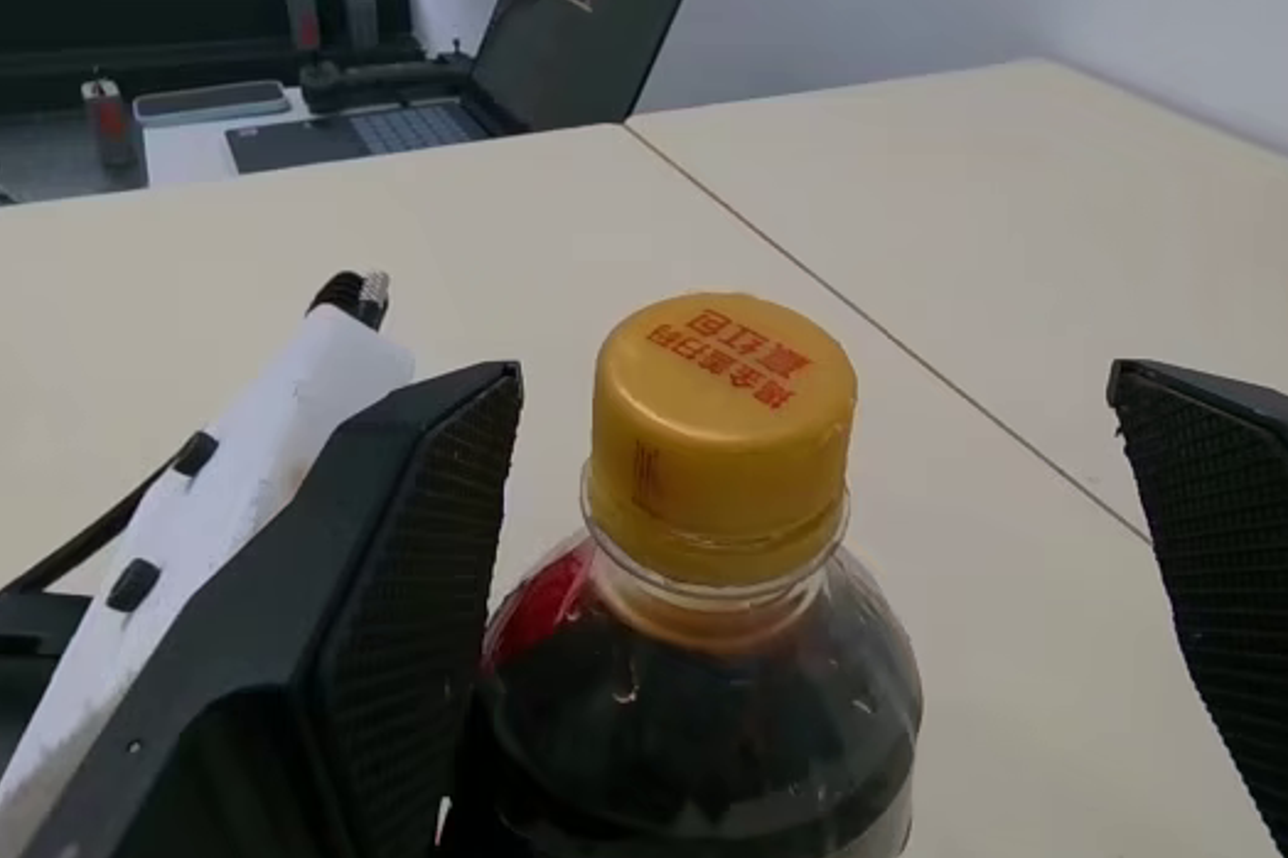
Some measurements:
1. At a constant speed, which of the yellow cap @ 721,392 or the laptop would the camera reach sooner if heading straight for it?
the yellow cap
2. Going from the bottom of the image toward the top, which do you get to later: the yellow cap @ 721,392 or the laptop?
the laptop
